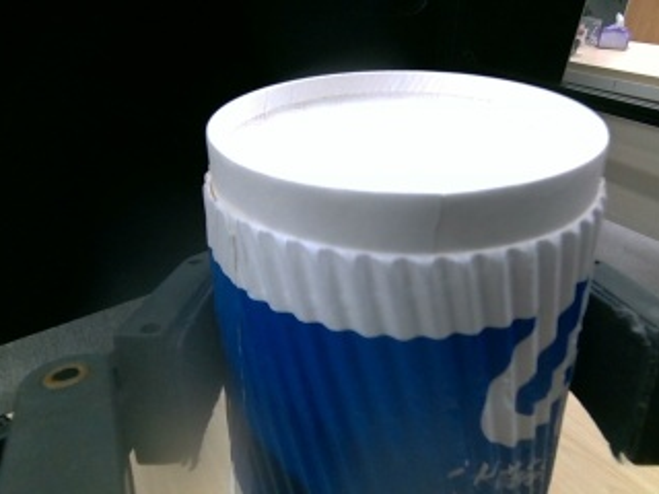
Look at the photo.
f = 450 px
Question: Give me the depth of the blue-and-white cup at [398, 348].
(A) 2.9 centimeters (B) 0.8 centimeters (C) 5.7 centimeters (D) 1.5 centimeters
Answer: C

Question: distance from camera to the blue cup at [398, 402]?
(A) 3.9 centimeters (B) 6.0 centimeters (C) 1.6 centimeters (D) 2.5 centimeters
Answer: B

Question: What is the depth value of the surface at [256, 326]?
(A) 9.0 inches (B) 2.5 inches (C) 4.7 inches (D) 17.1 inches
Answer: B

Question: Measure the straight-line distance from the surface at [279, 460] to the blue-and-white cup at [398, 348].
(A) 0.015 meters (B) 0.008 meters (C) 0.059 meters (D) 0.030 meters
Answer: D

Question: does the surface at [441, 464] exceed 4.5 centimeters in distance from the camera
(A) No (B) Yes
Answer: B

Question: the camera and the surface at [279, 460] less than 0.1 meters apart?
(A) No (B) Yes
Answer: B

